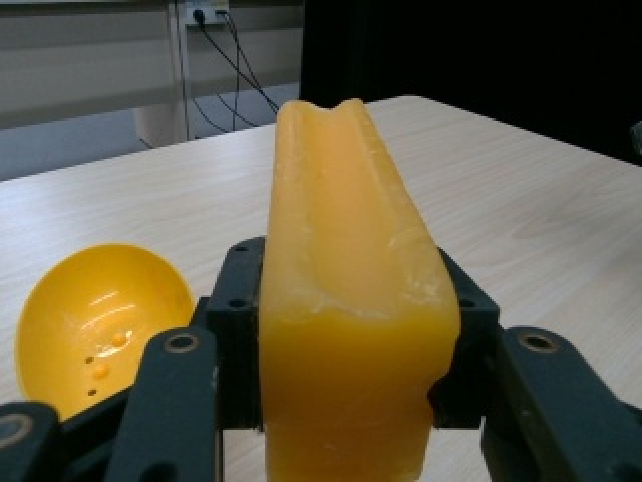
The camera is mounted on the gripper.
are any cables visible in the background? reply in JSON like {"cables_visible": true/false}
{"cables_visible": true}
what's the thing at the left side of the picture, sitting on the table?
It's a round yellow bowl-shaped object with a few small holes in it.
The spot at pixel (159, 137) is it farther from camera than the block seen at (338, 223)? True or false?
true
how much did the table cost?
Can't tell the table's price from a photo.
